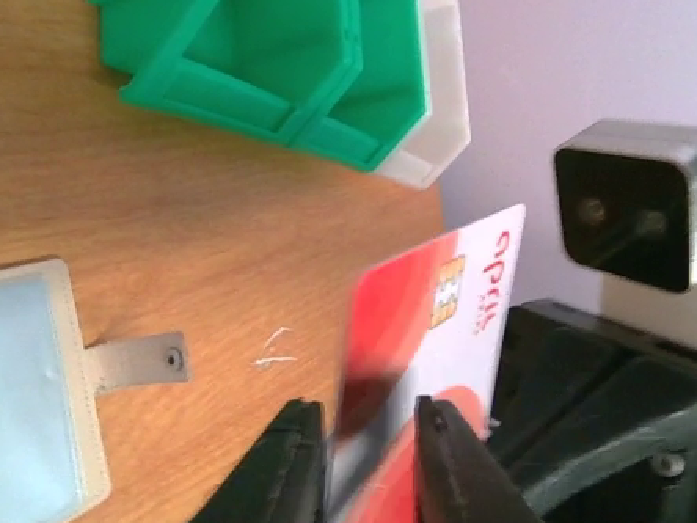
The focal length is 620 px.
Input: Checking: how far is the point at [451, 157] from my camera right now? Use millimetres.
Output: Approximately 555 mm.
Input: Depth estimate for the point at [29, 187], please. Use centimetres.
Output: Roughly 25 cm.
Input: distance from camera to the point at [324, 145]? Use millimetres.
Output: Roughly 394 mm from the viewpoint.
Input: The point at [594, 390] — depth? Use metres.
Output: Maybe 0.16 m.
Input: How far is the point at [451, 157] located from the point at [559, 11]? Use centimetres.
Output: It's about 25 cm.
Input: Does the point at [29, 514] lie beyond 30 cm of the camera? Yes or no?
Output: No
